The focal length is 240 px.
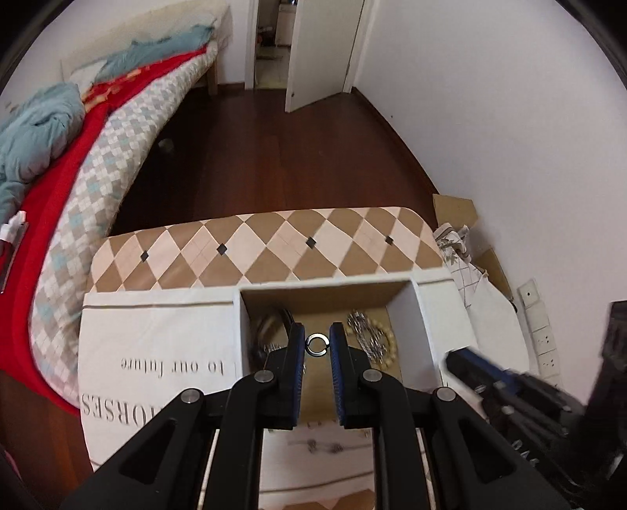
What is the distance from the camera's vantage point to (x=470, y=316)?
0.593m

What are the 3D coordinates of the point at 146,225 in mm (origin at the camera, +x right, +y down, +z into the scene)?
(-702, -168, 815)

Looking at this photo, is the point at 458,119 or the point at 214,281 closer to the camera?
the point at 214,281

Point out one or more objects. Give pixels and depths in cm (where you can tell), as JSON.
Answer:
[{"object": "open door", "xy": [321, 51]}, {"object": "diamond-patterned table", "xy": [274, 243], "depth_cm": 32.1}, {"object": "small silver open ring", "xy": [316, 345]}, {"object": "beige bead bracelet", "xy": [392, 342]}, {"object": "bed", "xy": [78, 157]}, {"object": "white printed cloth", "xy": [157, 353], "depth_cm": 22.4}]

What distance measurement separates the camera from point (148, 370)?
0.212m

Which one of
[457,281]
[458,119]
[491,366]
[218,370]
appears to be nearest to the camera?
[491,366]

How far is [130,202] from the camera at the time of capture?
858 millimetres

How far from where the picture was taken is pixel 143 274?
26.8 cm

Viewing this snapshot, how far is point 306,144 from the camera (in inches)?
47.65

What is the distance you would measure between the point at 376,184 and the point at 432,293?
0.929 meters

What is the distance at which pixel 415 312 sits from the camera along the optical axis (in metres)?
0.234

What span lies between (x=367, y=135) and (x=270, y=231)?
137.5cm

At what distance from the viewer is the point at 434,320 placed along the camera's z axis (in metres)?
0.299

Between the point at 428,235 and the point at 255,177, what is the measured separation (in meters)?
0.872

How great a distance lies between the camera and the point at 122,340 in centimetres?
22.0

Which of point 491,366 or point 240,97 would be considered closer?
point 491,366

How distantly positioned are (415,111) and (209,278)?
1.377m

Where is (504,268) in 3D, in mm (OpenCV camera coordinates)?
(711, 8, 699)
